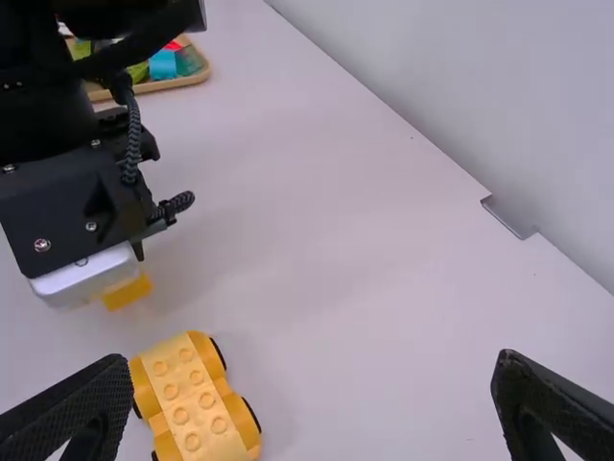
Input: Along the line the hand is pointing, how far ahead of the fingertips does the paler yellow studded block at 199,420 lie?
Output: 0.076 metres.
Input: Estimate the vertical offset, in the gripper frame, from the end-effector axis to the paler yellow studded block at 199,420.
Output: 0.116 metres down.
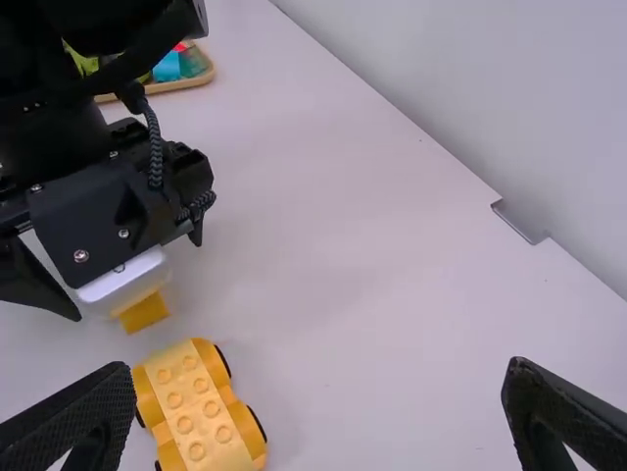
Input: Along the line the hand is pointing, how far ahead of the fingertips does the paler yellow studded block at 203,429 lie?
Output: 0.076 metres.
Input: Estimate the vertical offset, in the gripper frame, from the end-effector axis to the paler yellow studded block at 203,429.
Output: 0.116 metres down.
